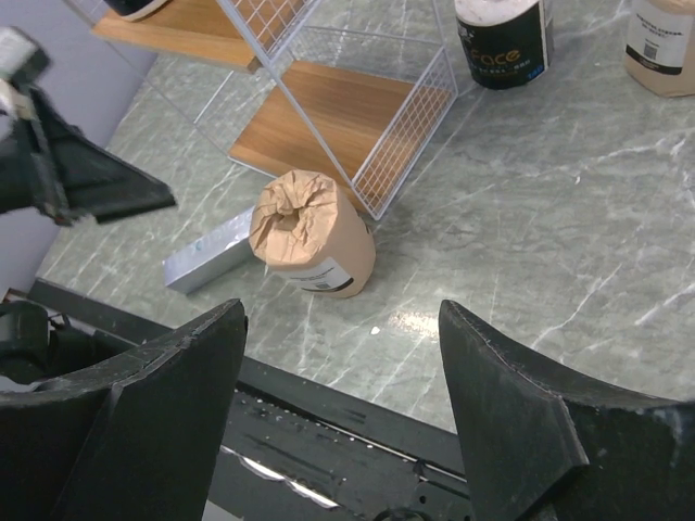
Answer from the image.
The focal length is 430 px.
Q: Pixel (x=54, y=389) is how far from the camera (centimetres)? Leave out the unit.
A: 7.1
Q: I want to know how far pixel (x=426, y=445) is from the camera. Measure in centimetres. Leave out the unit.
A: 40.2
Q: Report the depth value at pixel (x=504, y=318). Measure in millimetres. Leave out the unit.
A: 416
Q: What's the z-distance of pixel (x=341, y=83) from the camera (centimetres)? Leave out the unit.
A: 62.2
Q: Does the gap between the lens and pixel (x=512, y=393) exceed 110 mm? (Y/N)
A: N
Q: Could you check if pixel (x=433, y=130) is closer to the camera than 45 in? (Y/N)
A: Y
